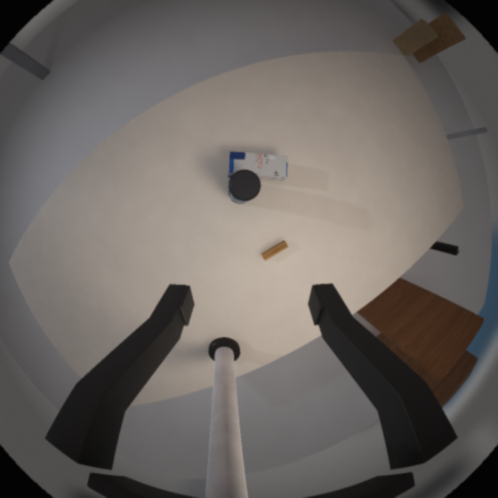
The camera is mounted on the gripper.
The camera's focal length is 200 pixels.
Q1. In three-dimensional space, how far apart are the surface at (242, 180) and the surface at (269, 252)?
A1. Approx. 199 millimeters

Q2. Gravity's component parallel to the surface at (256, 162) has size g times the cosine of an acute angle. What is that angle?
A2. Approx. 90°

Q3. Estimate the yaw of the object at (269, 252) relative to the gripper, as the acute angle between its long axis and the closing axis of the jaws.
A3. Approx. 30°

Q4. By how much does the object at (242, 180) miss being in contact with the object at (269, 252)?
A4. Approx. 122 millimeters

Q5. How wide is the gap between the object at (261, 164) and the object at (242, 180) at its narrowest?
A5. Approx. 7 millimeters

